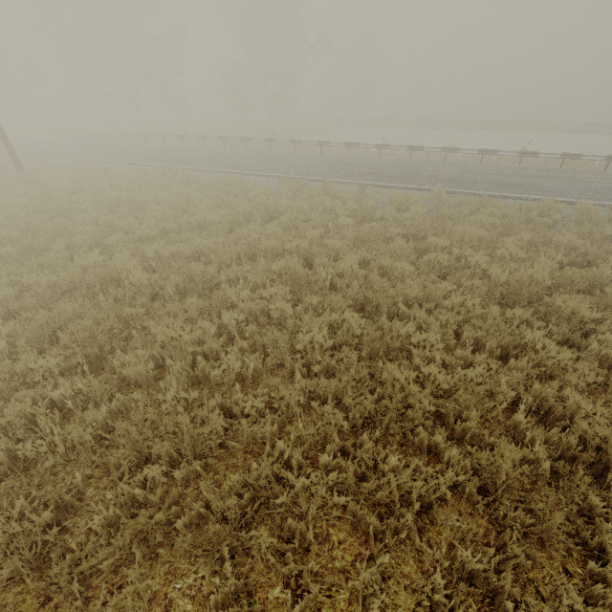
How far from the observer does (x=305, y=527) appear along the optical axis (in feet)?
9.21

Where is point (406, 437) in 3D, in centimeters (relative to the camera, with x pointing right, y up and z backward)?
(124, -162, -377)

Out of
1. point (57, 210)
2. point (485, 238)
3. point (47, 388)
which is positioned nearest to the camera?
point (47, 388)

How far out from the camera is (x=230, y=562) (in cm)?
278

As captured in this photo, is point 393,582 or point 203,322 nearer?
point 393,582

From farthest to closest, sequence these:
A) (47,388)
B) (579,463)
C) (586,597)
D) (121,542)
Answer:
(47,388), (579,463), (586,597), (121,542)

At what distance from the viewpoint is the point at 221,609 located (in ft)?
8.38

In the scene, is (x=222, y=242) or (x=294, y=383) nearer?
(x=294, y=383)

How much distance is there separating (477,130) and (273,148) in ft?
106

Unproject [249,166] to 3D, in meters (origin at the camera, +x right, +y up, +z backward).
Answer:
(-3.14, 7.67, -16.88)

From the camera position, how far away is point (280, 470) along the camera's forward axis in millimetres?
3449

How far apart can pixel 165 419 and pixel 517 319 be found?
20.0 feet

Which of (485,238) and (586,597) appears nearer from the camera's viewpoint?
(586,597)

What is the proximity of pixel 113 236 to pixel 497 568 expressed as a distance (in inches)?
381

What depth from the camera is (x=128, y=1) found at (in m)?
29.0

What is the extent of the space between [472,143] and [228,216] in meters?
33.6

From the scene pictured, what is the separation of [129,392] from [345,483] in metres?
3.33

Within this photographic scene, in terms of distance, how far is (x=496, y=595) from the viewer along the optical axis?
2.59 metres

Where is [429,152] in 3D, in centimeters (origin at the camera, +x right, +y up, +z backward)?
(828, 1027, -2047)

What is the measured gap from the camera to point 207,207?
10742 millimetres

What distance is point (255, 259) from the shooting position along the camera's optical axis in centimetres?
809

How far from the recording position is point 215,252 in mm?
7641
